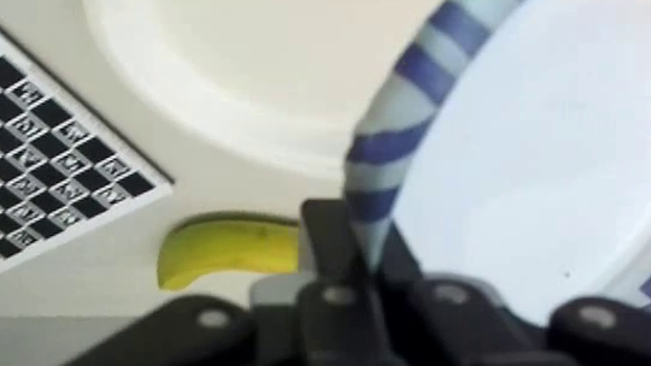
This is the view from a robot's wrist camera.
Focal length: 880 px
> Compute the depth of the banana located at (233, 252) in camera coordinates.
0.607 m
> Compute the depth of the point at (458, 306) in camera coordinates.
0.130 m
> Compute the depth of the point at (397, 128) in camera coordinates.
0.131 m
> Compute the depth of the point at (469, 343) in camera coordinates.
0.118 m
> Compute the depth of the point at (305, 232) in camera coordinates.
0.157 m
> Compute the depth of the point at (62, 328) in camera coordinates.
0.903 m
